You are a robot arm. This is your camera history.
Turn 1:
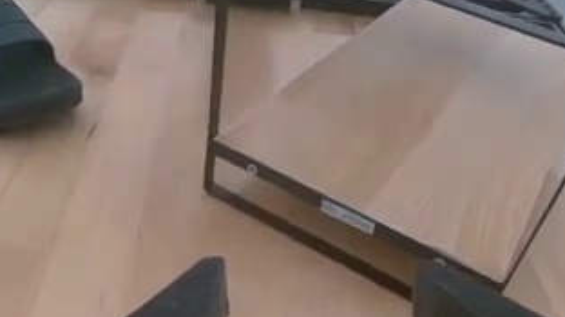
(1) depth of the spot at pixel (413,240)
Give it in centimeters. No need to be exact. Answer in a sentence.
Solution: The spot at pixel (413,240) sits about 34 centimetres away.
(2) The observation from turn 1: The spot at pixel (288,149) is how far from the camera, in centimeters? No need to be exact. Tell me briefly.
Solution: Depth: 39 centimetres.
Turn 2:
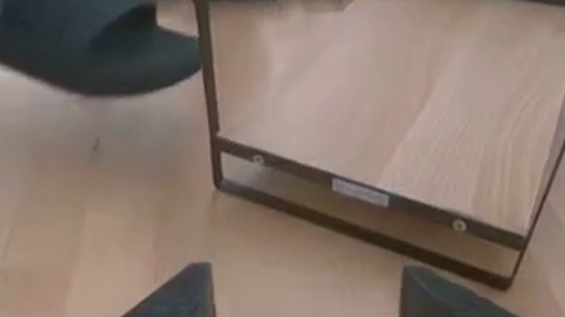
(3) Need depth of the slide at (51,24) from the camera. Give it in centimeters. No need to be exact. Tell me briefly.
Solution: Depth: 39 centimetres.
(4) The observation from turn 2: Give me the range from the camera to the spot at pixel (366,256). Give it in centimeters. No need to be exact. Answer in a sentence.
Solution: The depth is 37 centimetres.
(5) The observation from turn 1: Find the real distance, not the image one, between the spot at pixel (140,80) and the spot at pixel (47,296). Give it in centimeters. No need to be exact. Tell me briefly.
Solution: Straight line: 25 centimetres.
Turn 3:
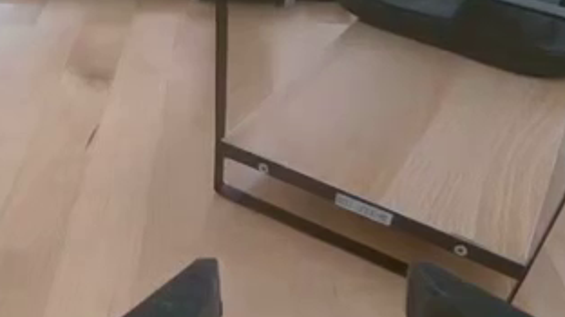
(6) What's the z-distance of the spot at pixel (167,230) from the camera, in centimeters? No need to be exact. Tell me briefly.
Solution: 38 centimetres.
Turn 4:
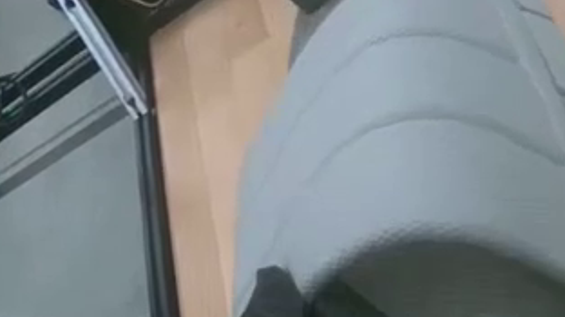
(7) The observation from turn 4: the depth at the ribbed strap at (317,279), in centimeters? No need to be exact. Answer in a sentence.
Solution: It's roughly 9 centimetres from the lens.
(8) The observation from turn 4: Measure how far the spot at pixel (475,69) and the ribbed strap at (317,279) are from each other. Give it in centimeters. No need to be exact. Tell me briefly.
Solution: About 5 centimetres, straight-line.
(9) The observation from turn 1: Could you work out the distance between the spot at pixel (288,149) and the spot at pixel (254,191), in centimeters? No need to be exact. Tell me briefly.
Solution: ~4 centimetres
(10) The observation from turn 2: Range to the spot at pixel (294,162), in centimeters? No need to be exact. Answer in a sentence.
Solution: Its depth is about 37 centimetres.
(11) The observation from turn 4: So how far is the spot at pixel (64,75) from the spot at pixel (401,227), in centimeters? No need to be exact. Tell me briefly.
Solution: Around 69 centimetres, point to point.
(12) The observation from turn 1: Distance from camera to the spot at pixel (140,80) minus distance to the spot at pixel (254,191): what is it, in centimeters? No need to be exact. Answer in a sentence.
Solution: The gap is 11 centimetres.
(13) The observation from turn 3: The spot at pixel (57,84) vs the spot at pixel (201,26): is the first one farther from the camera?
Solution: no
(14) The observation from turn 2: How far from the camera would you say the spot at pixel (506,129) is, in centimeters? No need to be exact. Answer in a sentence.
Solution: I'd say 35 centimetres.
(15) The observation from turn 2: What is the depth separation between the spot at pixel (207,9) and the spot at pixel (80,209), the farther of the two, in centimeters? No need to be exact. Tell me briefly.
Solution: About 6 centimetres.
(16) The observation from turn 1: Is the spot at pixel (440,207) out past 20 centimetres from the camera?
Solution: yes
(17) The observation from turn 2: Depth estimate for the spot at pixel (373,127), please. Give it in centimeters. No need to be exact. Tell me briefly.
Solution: Roughly 36 centimetres from the viewpoint.
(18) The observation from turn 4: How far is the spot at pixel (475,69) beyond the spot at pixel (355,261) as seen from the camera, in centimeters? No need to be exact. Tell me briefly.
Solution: About 2 centimetres.
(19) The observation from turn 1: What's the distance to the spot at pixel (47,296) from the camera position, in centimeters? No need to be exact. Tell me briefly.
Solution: Around 32 centimetres.
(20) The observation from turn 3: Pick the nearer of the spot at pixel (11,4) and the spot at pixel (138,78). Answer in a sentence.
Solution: The spot at pixel (138,78) is the nearer one.
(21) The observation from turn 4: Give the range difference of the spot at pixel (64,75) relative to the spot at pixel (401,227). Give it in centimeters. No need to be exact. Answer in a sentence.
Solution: My estimate is 62 centimetres.
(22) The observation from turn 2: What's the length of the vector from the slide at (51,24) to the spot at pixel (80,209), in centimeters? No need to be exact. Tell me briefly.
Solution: Around 12 centimetres.
